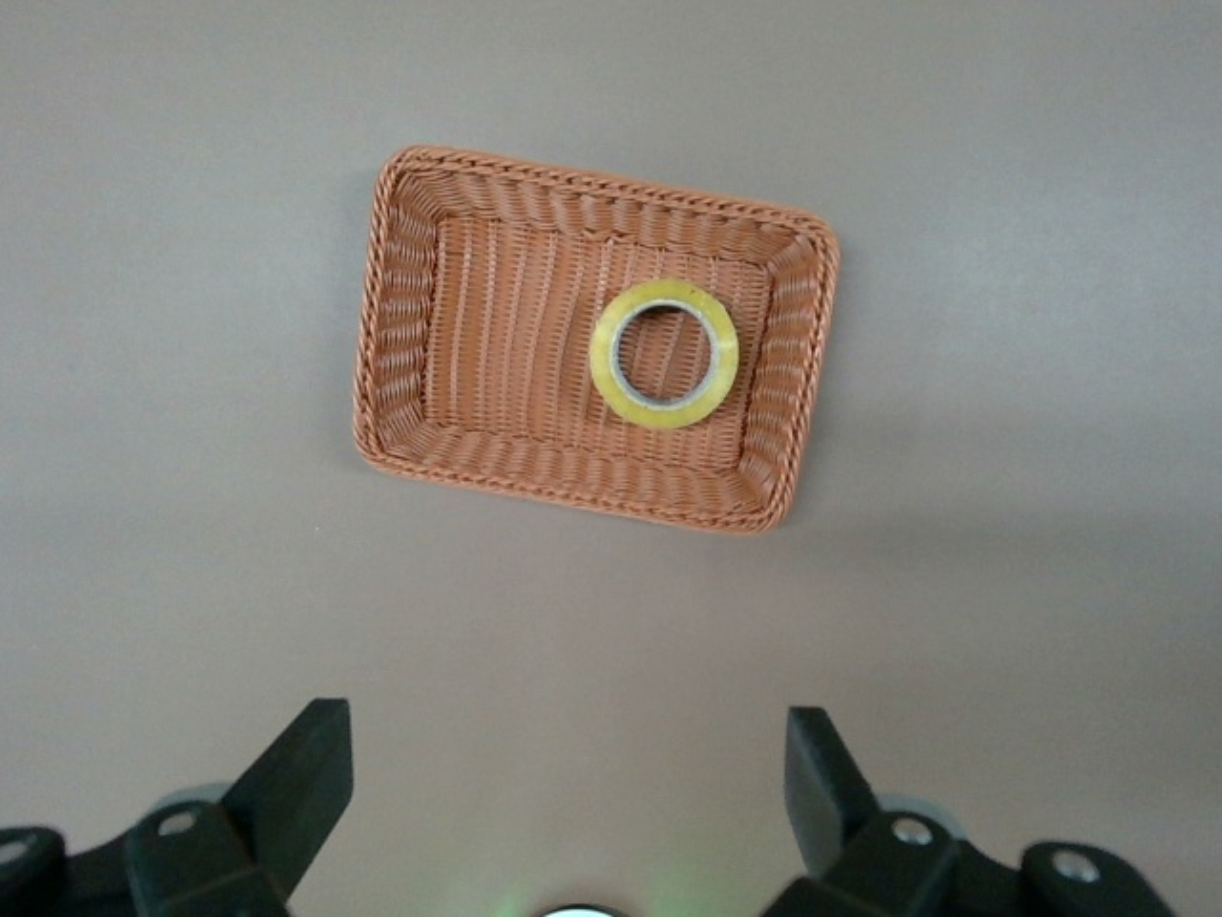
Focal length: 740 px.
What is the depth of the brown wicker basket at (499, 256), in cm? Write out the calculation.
Actual size ≈ 34.1 cm
Opposite edges: (366, 300), (815, 380)
Size in pixels = √((815 − 366)² + (380 − 300)²) = 456 px
Depth = focal length × actual size / size in pixels = 740 × 34.1 / 456 = 55.3 cm
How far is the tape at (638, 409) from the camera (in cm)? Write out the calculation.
Actual size ≈ 11.1 cm
Opposite edges: (664, 279), (664, 426)
Size in pixels = 426 − 279 = 147 px
Depth = focal length × actual size / size in pixels = 740 × 11.1 / 147 = 55.9 cm
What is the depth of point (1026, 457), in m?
0.62
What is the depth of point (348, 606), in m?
0.66
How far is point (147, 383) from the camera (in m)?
0.62
